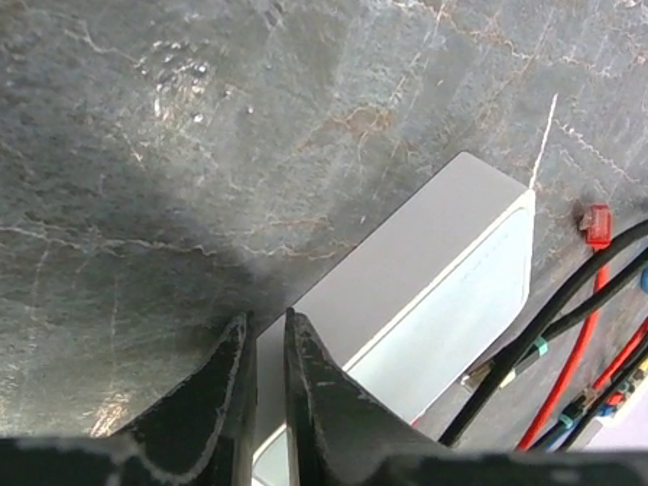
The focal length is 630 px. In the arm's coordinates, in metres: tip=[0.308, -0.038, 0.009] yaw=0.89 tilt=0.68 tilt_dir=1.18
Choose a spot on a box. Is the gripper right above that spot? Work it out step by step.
Box: at (421, 287)
Where the gripper would land: (258, 314)
Gap right in the picture ≈ 0.038 m
Gap up in the picture ≈ 0.001 m
Picture right, in the arm's axes = (cos(yaw), sin(yaw)) = (cos(0.89), sin(0.89)) = (0.629, 0.777)
Picture up, in the arm's axes = (-sin(yaw), cos(yaw)) = (-0.777, 0.629)
Move = gap right × picture right + gap up × picture up = 0.038 × (0.629, 0.777) + 0.001 × (-0.777, 0.629) = (0.023, 0.030) m
Target = tip + move = (0.308, -0.038) + (0.023, 0.030) = (0.331, -0.008) m
Distance to move = √(0.023² + 0.030²) = 0.038 m
Lined up (within 0.02 m)? 0.038 ≥ 0.02, so no
